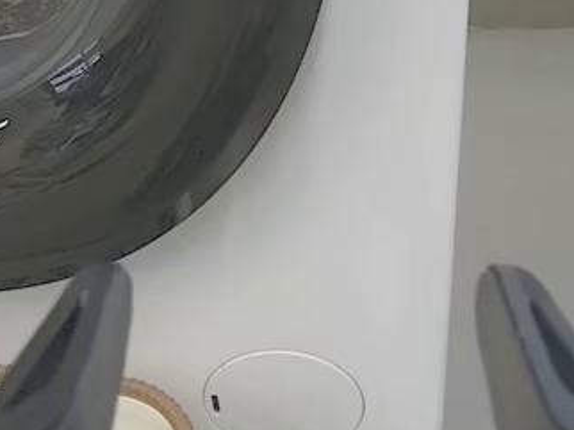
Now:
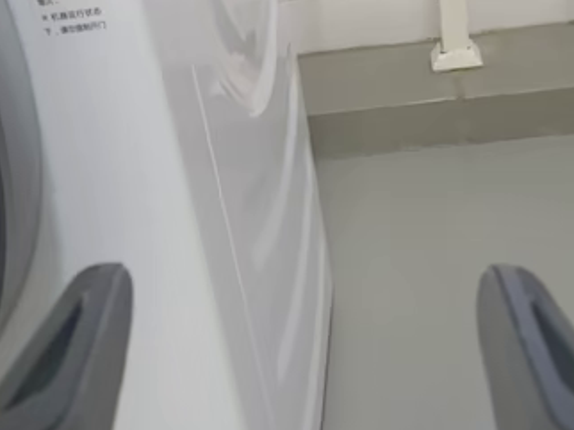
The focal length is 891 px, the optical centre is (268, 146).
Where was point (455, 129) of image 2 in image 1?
[517, 12]
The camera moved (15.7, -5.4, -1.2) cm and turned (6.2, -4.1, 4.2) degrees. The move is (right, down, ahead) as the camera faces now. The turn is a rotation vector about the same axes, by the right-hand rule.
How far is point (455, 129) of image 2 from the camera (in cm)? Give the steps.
Same point in image 1: (517, 12)
Lens distortion: small
With the camera's turn undone = (517, 12) rotated by (-6.2, 4.1, -4.2) degrees = (577, 87)
Shift in x = 577 - 455 = 122 px
Pixels from centre = 577 - 268 = 309 px
Depth = (focal length * move right - pixels from centre * move ahead) / shift = (891 * 15.7 - 309 * (-1.2)) / 122 = (13988.7 - (-370.8)) / 122 = 14359.5 / 122 = 117.7 cm
